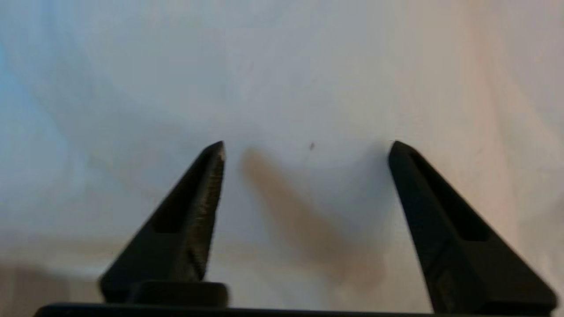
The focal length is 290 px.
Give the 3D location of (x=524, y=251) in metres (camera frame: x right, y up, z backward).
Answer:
(0.227, -0.085, -0.268)

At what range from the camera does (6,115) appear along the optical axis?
0.23 meters

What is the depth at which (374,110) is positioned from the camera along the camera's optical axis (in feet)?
0.75

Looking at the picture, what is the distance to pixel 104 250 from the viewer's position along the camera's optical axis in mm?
263

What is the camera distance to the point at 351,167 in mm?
220

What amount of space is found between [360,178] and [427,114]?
0.08 meters

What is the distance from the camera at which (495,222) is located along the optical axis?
25.2cm

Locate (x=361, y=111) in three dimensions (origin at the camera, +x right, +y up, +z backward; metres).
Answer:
(0.062, 0.040, -0.227)

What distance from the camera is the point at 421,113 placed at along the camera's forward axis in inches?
9.28

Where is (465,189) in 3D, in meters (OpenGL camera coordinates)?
(0.155, -0.024, -0.242)

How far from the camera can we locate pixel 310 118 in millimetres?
220

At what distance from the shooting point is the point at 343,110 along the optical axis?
225mm

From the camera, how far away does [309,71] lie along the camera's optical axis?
0.733ft
